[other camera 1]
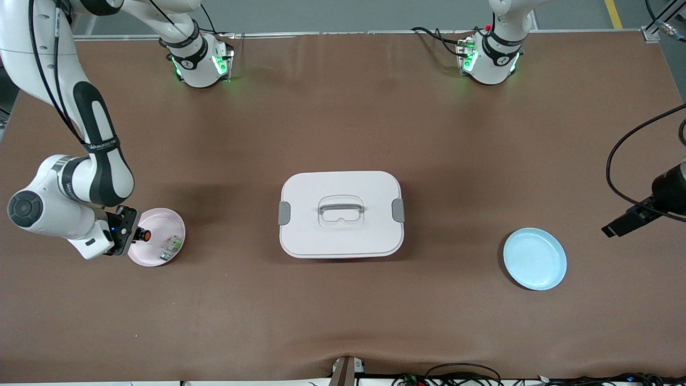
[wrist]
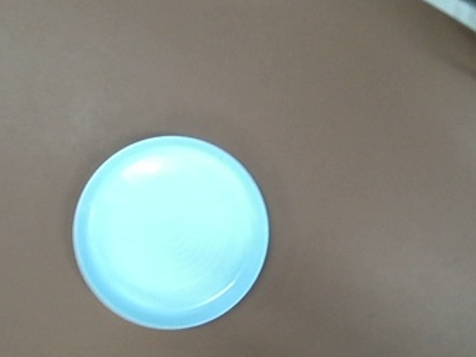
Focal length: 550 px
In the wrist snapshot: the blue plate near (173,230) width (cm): 18.8
